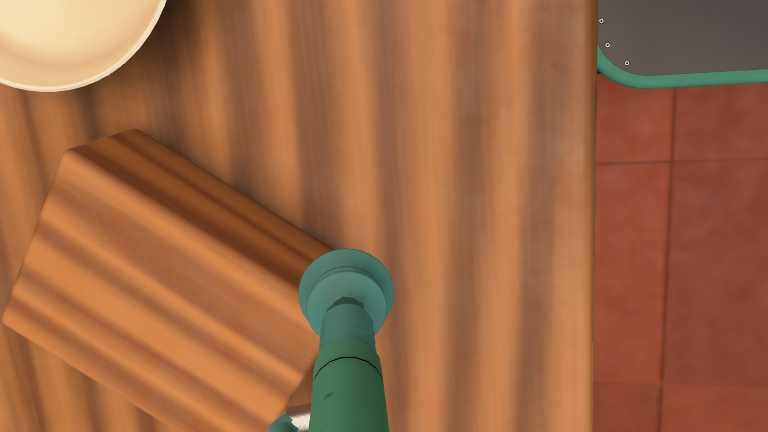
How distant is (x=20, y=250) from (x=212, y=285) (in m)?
0.246

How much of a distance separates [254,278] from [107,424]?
0.975ft

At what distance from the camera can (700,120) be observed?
128.7 cm

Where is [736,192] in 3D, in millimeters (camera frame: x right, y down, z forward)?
(695, -46, 1313)

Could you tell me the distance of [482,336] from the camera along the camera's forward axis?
526mm

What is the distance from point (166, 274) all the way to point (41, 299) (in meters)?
0.107

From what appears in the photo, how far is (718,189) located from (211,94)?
1.133 meters

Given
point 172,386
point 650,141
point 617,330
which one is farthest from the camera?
point 617,330

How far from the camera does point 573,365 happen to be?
0.518m

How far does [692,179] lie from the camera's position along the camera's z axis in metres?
1.322

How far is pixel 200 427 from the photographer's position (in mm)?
495

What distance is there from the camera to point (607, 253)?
140.1cm

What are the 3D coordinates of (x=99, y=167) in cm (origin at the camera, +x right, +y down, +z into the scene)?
(-19.2, -3.3, 45.0)

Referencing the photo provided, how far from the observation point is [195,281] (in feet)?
1.501

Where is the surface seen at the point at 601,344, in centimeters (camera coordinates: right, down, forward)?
(47.8, 28.2, 146.4)

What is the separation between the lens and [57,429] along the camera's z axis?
2.117ft

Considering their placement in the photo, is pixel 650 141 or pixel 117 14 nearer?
pixel 117 14

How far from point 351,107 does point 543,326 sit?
22.2 cm

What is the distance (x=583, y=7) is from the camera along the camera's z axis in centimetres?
44.0

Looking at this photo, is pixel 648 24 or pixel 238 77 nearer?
pixel 238 77

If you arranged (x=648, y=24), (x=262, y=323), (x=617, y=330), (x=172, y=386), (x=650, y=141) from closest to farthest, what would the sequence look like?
1. (x=262, y=323)
2. (x=172, y=386)
3. (x=648, y=24)
4. (x=650, y=141)
5. (x=617, y=330)

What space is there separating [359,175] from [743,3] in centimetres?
78.0
